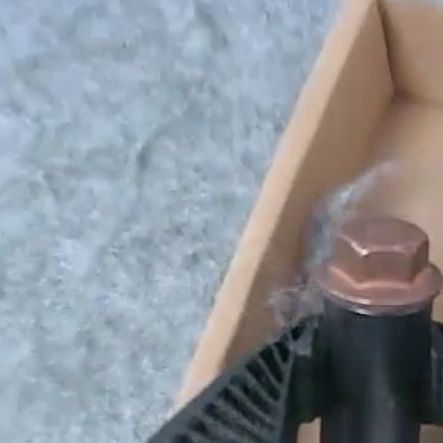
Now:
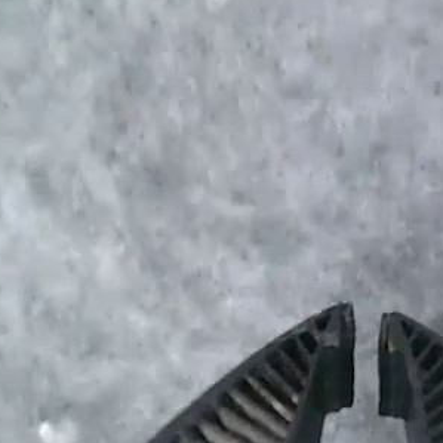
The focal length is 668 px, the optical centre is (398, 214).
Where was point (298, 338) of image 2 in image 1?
on the gripper
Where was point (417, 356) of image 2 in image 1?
on the gripper
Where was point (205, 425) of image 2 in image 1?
on the gripper
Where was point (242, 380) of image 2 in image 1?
on the gripper
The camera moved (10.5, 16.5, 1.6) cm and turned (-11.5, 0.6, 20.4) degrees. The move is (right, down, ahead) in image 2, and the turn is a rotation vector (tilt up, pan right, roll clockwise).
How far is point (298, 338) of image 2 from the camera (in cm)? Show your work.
In image 1: it moves with the camera, so can't triangulate
Depth: about 11.7 cm
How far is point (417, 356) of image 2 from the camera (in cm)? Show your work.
In image 1: it moves with the camera, so can't triangulate
Depth: about 11.8 cm
